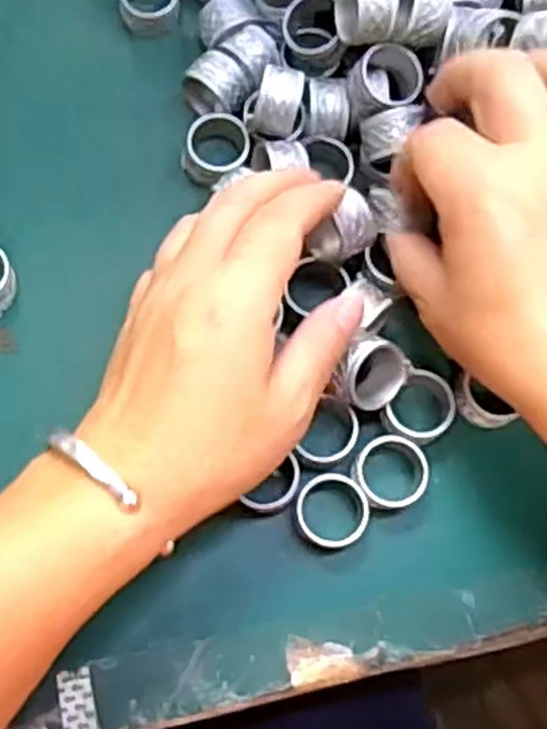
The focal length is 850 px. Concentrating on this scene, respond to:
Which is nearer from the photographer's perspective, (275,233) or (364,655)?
(275,233)

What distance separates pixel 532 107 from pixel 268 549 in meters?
0.183

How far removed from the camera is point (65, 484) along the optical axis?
263 millimetres

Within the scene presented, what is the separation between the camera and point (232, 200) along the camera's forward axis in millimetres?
303

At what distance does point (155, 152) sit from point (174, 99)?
0.096ft

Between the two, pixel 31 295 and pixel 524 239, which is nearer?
pixel 524 239

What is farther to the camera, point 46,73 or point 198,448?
point 46,73

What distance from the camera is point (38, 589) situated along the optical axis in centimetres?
25.0

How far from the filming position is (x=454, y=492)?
34.2 cm

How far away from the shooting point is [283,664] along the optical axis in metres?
0.319

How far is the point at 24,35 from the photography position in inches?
15.48

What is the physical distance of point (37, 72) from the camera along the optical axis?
389 millimetres

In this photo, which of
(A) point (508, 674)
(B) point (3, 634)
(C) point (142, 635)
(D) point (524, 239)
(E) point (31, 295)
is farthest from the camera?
(A) point (508, 674)

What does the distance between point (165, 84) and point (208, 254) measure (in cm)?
14.2

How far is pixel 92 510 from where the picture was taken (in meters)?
0.259

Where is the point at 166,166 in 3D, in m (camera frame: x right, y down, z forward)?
(-0.048, -0.088, 0.377)

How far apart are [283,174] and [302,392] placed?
0.085 m

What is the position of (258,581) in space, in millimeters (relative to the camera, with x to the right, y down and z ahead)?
(-6, 84, 325)

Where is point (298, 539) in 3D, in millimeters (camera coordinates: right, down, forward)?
(9, 69, 331)

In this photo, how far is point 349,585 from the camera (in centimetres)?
33.1

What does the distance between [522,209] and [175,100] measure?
0.180m

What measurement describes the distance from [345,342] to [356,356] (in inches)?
0.44

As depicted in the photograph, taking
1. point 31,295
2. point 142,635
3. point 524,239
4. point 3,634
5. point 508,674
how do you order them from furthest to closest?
point 508,674 > point 31,295 > point 142,635 > point 524,239 > point 3,634
